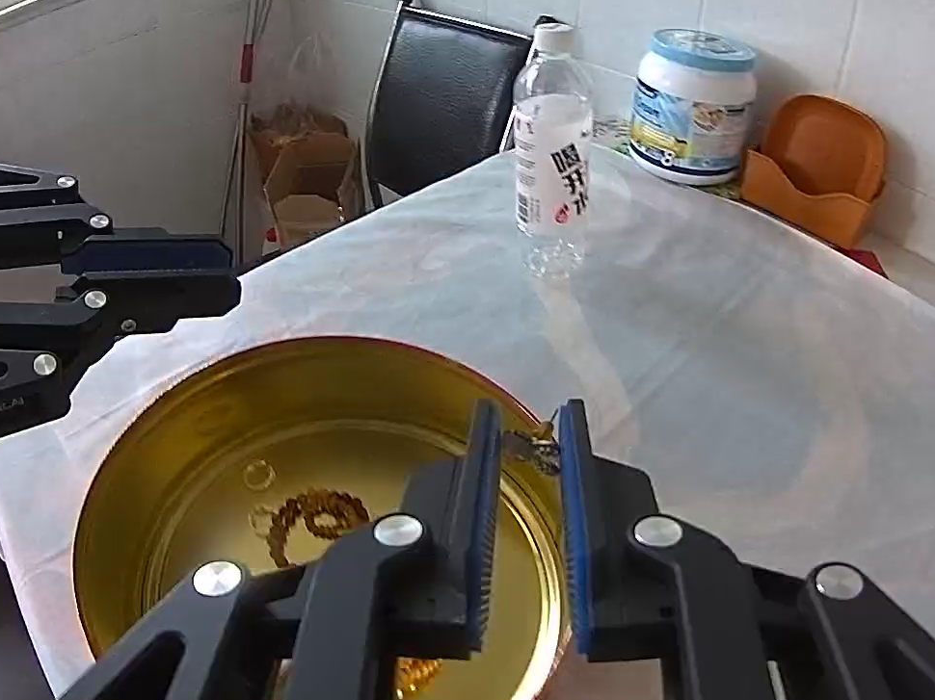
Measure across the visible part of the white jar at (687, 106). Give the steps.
Real span ≈ 13.3 cm
Edge pixels: (634, 95), (749, 119)
Span in the image = √((749 − 634)² + (119 − 95)²) = 117 px
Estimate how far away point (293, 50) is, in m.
1.43
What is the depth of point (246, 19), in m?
1.31
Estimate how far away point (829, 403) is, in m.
0.43
